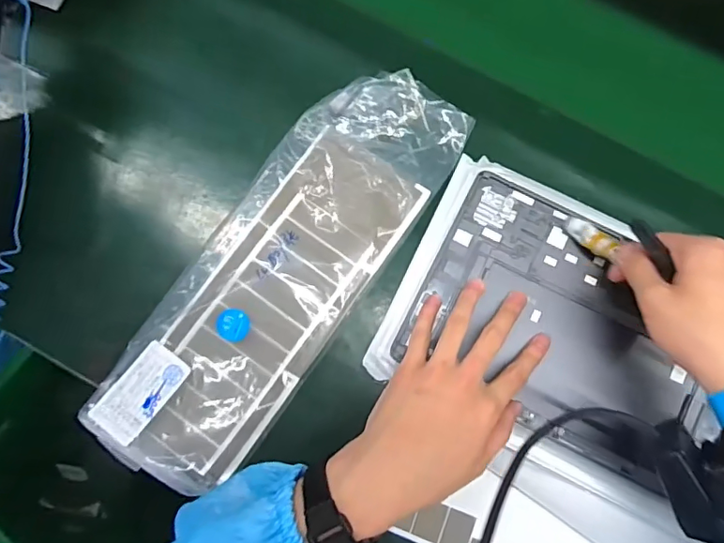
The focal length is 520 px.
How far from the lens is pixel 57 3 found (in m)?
0.49

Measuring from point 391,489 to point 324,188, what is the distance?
239mm

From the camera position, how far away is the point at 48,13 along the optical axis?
485 millimetres

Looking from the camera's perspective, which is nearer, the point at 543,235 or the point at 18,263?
the point at 543,235

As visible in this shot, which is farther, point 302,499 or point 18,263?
point 18,263

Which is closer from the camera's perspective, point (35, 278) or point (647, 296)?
point (647, 296)

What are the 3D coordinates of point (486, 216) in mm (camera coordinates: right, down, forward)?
(102, -44, 412)

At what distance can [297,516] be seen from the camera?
320 millimetres

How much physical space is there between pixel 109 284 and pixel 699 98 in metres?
0.55

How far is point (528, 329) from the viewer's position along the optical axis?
0.40 m

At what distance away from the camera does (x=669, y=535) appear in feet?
1.22

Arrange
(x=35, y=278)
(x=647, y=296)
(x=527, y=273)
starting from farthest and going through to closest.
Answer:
1. (x=35, y=278)
2. (x=527, y=273)
3. (x=647, y=296)

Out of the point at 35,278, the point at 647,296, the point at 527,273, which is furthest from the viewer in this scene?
the point at 35,278

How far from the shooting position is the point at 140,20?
0.49m

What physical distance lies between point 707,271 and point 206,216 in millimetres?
372

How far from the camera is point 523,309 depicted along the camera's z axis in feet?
1.29

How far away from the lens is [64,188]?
0.46m

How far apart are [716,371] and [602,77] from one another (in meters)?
0.34

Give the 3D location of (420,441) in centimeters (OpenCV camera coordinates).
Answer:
(3.8, 10.6, 32.4)

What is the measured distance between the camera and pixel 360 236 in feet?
1.42

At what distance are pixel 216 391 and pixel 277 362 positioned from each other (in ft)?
0.16

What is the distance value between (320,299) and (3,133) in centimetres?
28.9

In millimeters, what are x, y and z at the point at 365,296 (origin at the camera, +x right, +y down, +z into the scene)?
(5, 21, 428)
